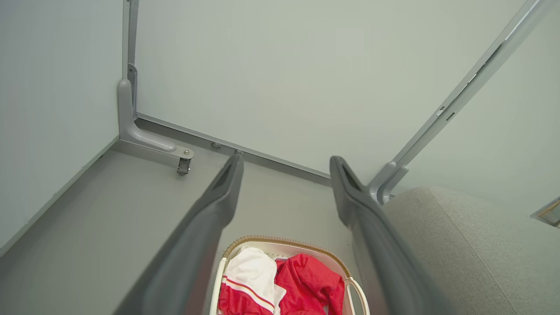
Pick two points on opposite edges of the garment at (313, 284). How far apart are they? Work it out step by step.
True span ≈ 14.2 cm
Edges: (277, 284), (344, 284)
Apparent span = 344 − 277 = 67 px
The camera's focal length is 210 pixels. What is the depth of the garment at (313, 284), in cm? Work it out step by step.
Depth = focal length × true span ÷ apparent span = 210 × 14.2 ÷ 67 = 44.5 cm
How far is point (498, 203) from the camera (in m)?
1.009
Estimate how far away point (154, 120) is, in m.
0.714
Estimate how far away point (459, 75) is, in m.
0.649
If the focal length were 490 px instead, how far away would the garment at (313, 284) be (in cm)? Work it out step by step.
Depth = focal length × true span ÷ apparent span = 490 × 14.2 ÷ 67 = 103.9 cm
